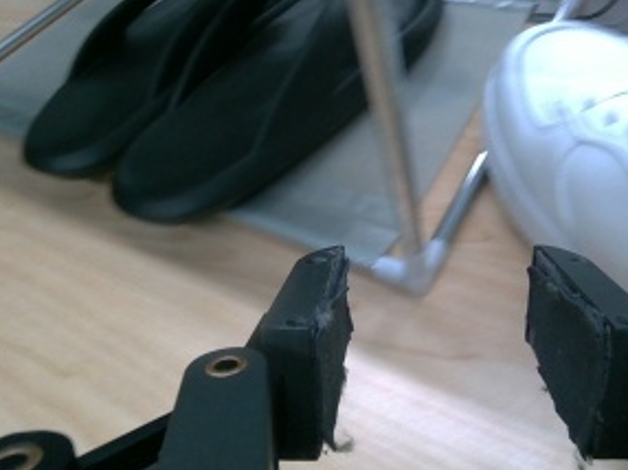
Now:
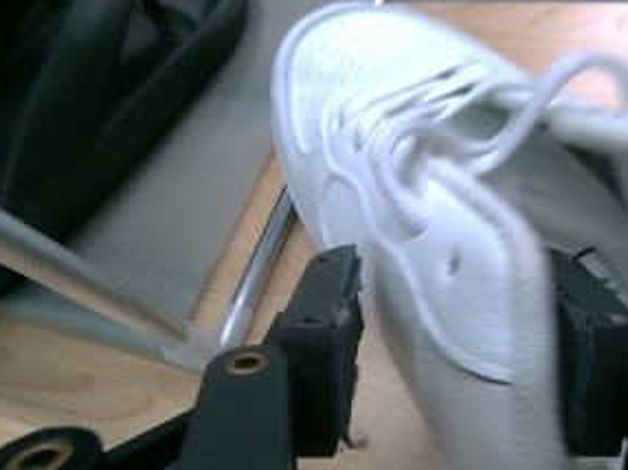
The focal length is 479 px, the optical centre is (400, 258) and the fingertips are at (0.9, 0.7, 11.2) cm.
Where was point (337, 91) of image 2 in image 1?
[578, 82]
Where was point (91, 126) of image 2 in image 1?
[329, 87]
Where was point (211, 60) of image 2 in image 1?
[412, 55]
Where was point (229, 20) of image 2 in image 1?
[428, 26]
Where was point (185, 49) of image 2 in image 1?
[396, 43]
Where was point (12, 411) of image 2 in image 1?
[236, 295]
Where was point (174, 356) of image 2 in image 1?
[380, 274]
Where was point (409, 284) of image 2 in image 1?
out of view
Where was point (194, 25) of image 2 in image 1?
[401, 26]
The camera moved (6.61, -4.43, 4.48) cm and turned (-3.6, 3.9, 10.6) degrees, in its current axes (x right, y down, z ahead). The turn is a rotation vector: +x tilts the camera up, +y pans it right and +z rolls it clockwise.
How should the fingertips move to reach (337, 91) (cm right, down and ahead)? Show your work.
Match in image 1: (578, 82)
Lens distortion: small
Without the rotation = (578, 82) rotated by (3.6, -3.9, -10.6) degrees = (508, 24)
Shift in x = 508 - 337 = 171 px
Pixels from centre = 508 - 400 = 108 px
Depth = (focal length × move right - pixels from centre × move ahead) / shift = (479 × 6.61 - 108 × 4.48) / 171 = (3166.19 - 483.84) / 171 = 2682.35 / 171 = 15.7 cm
Right of the camera = (x - centre x) × depth / focal length = (337 - 400) × 15.7 / 479 = -2.1 cm
Down from the camera = (y - centre y) × depth / focal length = (91 - 258) × 15.7 / 479 = -5.5 cm
From the fingertips = (right, down, depth) - fingertips = (-2.1, -5.5, 15.7) - (0.9, 0.7, 11.2) = (-3.0, -6.2, 4.5) cm
Between the fingers? no
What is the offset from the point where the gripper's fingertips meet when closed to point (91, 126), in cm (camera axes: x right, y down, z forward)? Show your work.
Match in image 1: (329, 87)
Lens distortion: small
Without the rotation = (329, 87) rotated by (3.6, -3.9, -10.6) degrees = (259, 69)
Shift in x = 259 - 91 = 168 px
Pixels from centre = 259 - 400 = -141 px
Depth = (focal length × move right - pixels from centre × move ahead) / shift = (479 × 6.61 - (-141) × 4.48) / 168 = (3166.19 - (-631.68)) / 168 = 3797.87 / 168 = 22.6 cm
Right of the camera ≈ -14.8 cm
Down from the camera ≈ -6.3 cm
From the fingertips = (right, down, depth) - fingertips = (-14.8, -6.3, 22.6) - (0.9, 0.7, 11.2) = (-15.7, -7.0, 11.4) cm
Between the fingers? no
